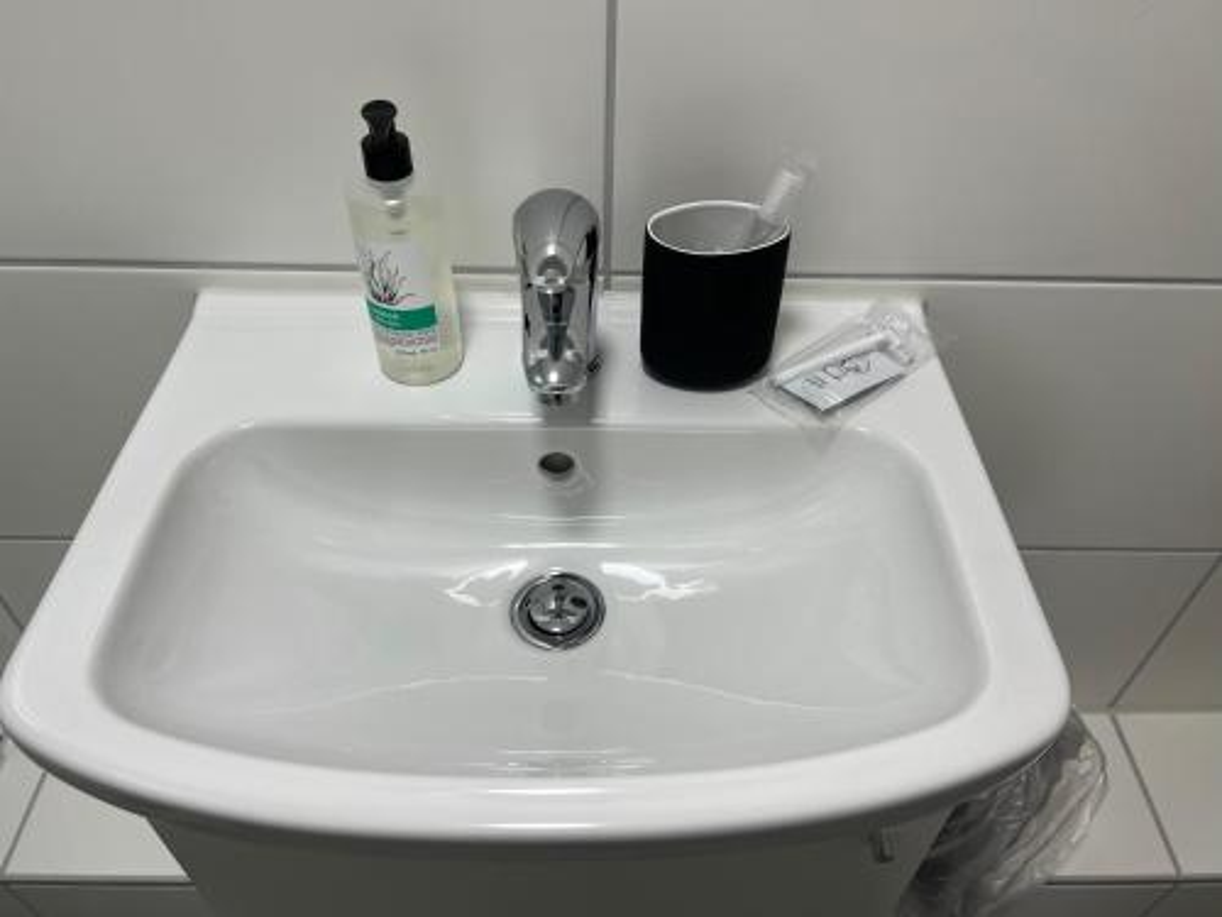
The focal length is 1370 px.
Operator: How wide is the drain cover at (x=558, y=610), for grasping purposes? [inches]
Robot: 2.4 inches
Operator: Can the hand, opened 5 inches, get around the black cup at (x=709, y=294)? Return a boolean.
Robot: true
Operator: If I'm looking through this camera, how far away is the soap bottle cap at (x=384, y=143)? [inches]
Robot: 30.7 inches
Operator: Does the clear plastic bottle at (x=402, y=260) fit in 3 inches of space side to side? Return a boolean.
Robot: true
